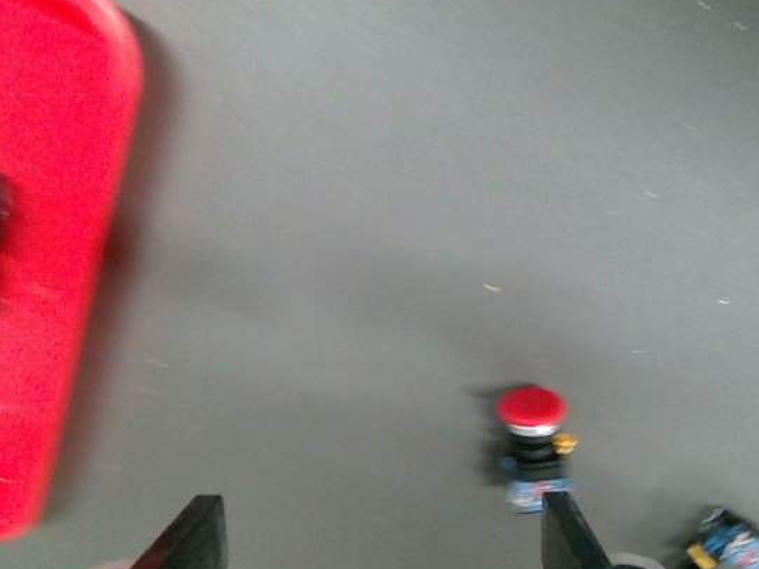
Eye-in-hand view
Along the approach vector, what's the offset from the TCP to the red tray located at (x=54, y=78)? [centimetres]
12.8cm
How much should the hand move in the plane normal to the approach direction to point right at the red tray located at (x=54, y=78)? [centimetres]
17.7cm left / 17.7cm up
